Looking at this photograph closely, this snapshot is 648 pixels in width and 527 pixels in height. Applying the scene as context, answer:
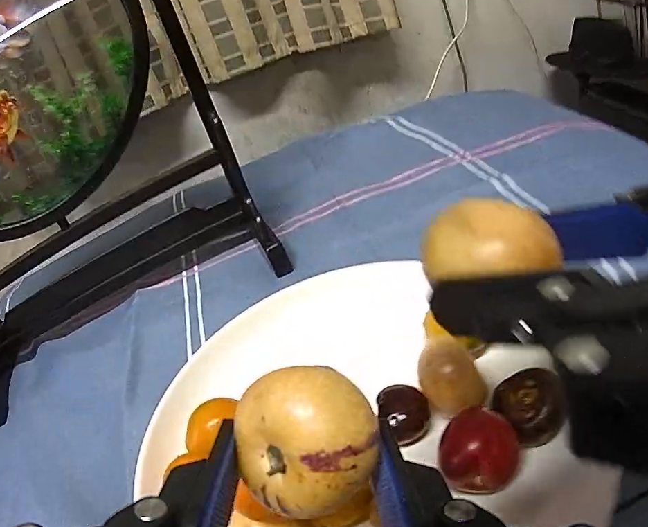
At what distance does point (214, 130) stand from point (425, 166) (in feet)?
0.701

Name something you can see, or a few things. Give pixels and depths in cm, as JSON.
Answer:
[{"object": "purple-streaked yellow fruit", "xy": [307, 441], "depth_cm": 8.9}]

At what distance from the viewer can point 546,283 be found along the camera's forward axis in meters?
0.082

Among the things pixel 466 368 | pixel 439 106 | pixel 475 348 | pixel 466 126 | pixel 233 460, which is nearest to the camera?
pixel 233 460

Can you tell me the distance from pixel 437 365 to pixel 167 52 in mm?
909

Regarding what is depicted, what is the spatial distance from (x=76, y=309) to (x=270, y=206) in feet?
0.784

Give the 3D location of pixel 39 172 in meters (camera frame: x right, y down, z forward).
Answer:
(-0.255, -0.092, 0.319)

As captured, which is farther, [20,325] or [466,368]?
[20,325]

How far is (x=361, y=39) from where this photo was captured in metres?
0.955

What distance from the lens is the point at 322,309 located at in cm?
28.8

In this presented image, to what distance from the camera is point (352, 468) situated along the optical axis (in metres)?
0.089

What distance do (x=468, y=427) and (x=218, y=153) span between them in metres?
0.315

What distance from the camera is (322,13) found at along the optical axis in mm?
768

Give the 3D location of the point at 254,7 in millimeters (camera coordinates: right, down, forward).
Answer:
(-142, -569, 808)

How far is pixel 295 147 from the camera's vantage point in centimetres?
57.8

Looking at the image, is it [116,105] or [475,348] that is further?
[116,105]

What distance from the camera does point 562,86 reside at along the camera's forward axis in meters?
1.140

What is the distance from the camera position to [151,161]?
965mm
